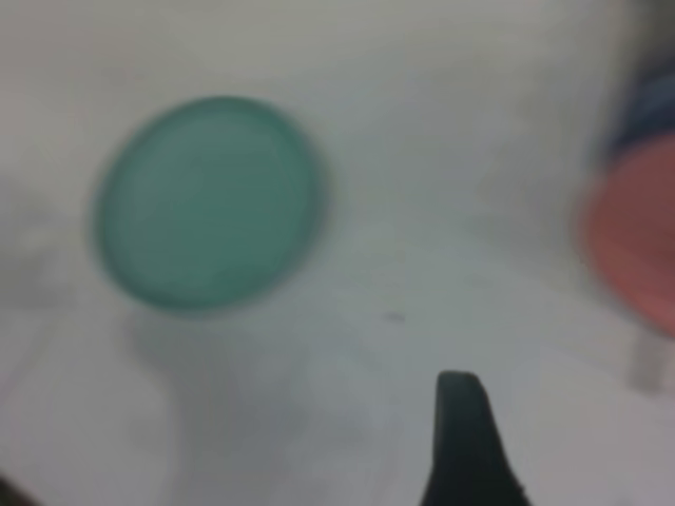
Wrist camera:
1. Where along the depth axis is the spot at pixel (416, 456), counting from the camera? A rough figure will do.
0.42 m
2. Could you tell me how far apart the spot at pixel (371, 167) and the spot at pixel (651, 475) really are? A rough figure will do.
0.30 m
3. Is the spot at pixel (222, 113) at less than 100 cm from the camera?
yes
